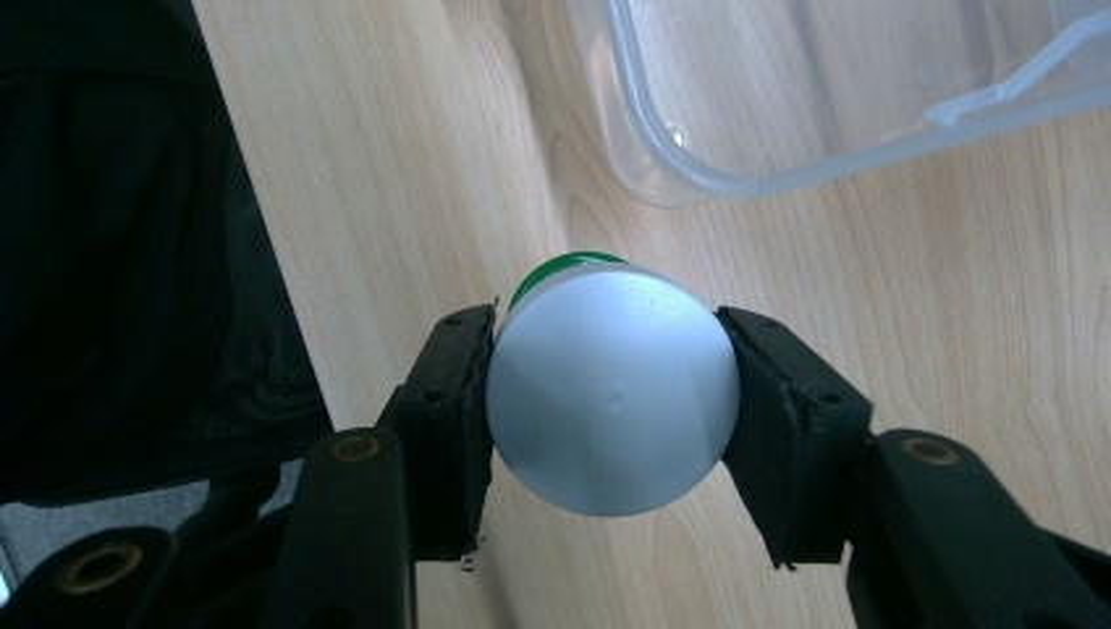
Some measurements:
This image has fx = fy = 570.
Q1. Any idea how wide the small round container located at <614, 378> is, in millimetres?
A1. 37 millimetres

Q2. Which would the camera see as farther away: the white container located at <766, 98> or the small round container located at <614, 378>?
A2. the white container

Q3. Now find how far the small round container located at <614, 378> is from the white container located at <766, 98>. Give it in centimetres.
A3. 21.4 centimetres

